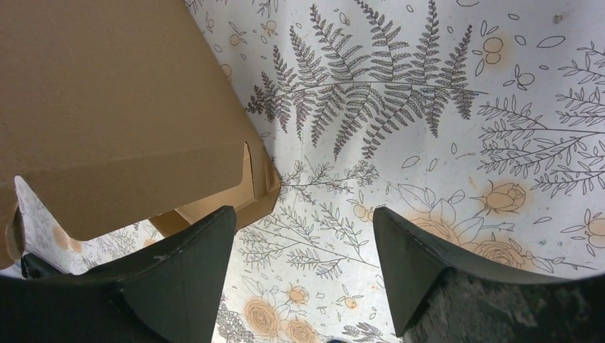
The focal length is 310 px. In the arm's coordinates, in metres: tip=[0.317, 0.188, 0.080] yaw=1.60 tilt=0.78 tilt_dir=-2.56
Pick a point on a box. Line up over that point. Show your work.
Box: pixel (127, 128)
Spot straight below the gripper: (355, 178)
Offset right in the picture ~ -0.075 m
Offset up in the picture ~ 0.041 m
Picture right, in the arm's axes = (cos(yaw), sin(yaw)) = (cos(1.60), sin(1.60)) = (-0.029, 1.000)
Picture up, in the arm's axes = (-sin(yaw), cos(yaw)) = (-1.000, -0.029)
Move = offset right * picture right + offset up * picture up = -0.075 * (-0.029, 1.000) + 0.041 * (-1.000, -0.029) = (-0.039, -0.076) m
Goal = tip + move = (0.317, 0.188) + (-0.039, -0.076) = (0.278, 0.112) m
Length of the move = sqrt((-0.039)**2 + (-0.076)**2) = 0.085 m
Lined up to begin with (within 0.02 m)? 0.085 >= 0.02, so no
